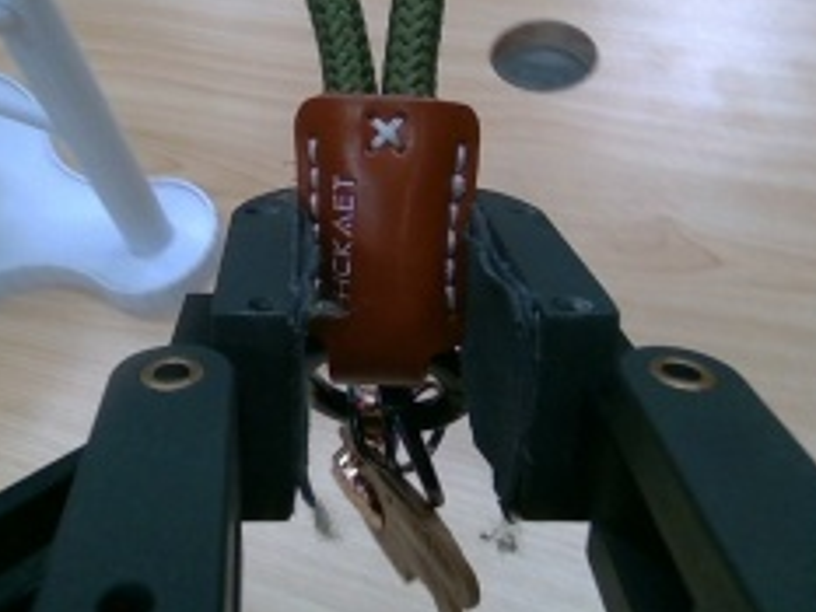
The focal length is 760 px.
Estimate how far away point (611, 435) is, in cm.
7.2
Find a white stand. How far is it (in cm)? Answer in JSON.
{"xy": [103, 229], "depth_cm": 32.3}
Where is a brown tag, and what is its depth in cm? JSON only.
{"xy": [386, 148], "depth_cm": 8.6}
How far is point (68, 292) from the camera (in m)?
0.321
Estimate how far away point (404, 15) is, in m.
0.093
